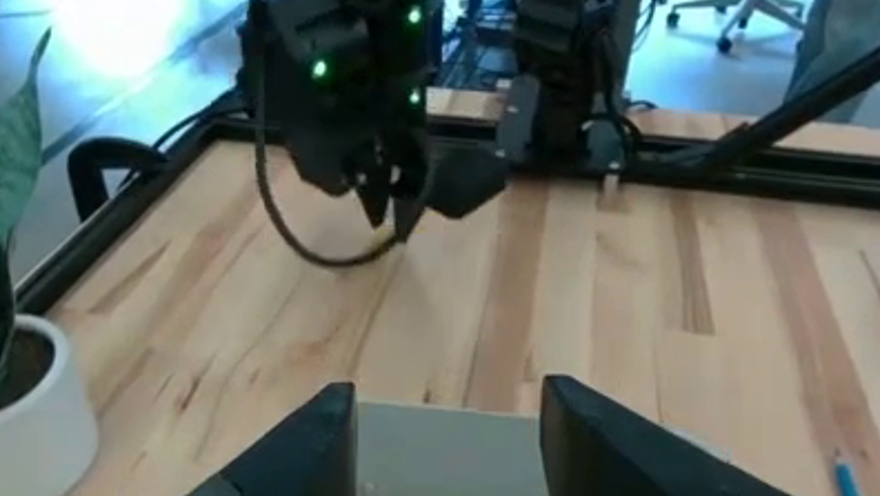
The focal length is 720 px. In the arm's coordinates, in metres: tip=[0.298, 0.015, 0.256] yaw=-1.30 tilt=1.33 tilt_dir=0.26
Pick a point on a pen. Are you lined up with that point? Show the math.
Pen: at (852, 492)
Spot straight below the gripper: below the image
Gap right in the image ≈ 0.267 m
Gap up in the image ≈ 0.194 m
Image right, in the arm's axes = (cos(yaw), sin(yaw)) = (cos(-1.30), sin(-1.30)) = (0.267, -0.964)
Image up, in the arm's axes = (-sin(yaw), cos(yaw)) = (0.964, 0.267)
Move = gap right × image right + gap up × image up = 0.267 × (0.267, -0.964) + 0.194 × (0.964, 0.267) = (0.258, -0.206) m
New position = tip + move = (0.298, 0.015) + (0.258, -0.206) = (0.556, -0.191) m
Distance to move = √(0.258² + (-0.206)²) = 0.330 m
Lined up (within 0.02 m)? 0.330 ≥ 0.02, so no
